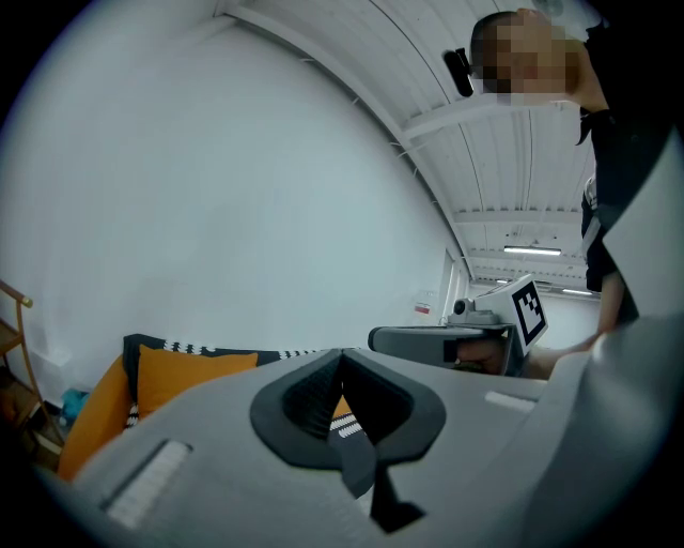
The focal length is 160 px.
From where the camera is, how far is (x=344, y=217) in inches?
46.63

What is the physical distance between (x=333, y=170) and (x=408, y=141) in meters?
1.184

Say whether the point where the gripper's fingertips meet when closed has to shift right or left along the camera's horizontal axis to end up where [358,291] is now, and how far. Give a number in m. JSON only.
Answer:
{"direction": "right", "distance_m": 0.117}

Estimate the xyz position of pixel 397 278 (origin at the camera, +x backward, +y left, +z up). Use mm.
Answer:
(-1692, -581, -85)

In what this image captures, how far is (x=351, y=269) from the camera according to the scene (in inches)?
48.85

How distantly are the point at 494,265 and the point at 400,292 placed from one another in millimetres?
4403

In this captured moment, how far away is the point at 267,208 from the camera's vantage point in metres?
0.810

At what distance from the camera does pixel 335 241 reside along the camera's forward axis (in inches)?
44.55

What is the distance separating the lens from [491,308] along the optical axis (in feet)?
0.434

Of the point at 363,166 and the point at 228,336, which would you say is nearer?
the point at 228,336

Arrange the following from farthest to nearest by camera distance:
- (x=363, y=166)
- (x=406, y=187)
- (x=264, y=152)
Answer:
(x=406, y=187), (x=363, y=166), (x=264, y=152)

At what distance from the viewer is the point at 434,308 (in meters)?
1.666

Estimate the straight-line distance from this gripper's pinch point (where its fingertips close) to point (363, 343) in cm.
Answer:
140.8

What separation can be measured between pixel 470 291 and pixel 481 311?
259.98 inches

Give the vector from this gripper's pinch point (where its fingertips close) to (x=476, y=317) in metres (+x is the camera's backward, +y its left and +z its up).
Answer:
(-0.028, -0.131, 0.005)

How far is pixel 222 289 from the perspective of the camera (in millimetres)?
677

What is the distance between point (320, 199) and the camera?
40.66 inches

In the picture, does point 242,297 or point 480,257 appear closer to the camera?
point 242,297

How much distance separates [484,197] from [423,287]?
1.856m

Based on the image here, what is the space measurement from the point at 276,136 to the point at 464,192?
9.115ft

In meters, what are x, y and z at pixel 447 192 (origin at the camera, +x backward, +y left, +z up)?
(-2.293, -1.754, 1.329)

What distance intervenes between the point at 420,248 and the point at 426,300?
0.741 m

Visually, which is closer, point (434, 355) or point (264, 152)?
point (434, 355)

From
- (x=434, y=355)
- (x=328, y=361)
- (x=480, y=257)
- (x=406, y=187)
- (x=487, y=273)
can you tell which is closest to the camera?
(x=328, y=361)

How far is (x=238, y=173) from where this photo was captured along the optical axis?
686mm

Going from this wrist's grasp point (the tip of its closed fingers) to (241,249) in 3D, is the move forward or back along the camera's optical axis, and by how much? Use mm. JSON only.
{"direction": "forward", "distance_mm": 622}

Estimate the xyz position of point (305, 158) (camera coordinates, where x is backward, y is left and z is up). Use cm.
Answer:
(-93.6, 25.3, 74.5)
